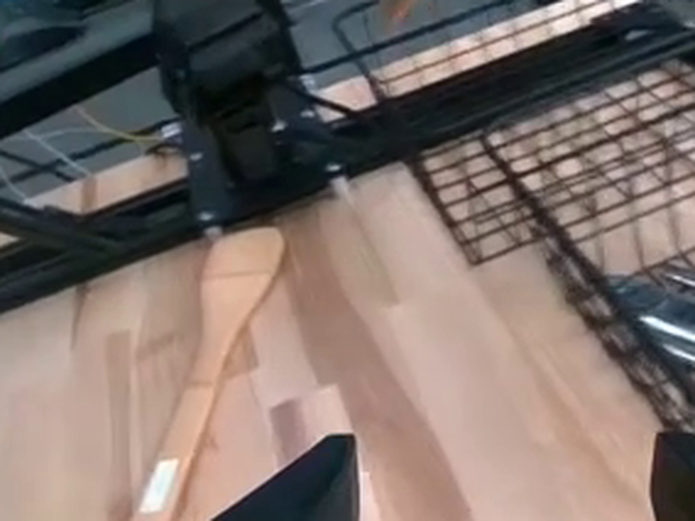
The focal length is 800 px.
How far off is the spot at x=451, y=456 from whoever took this picture?
Around 41.6 centimeters
Find out if the spot at x=3, y=302 is farther than 140 centimeters from the camera
No
Straight-line distance, the spot at x=128, y=50 to the spot at x=429, y=331?
Around 59.9 centimeters
Any idea how far the spot at x=647, y=174 is from the spot at x=451, y=456?
Around 26.8 centimeters
Depth estimate for the spot at x=429, y=331, please.
Around 49.7 centimeters
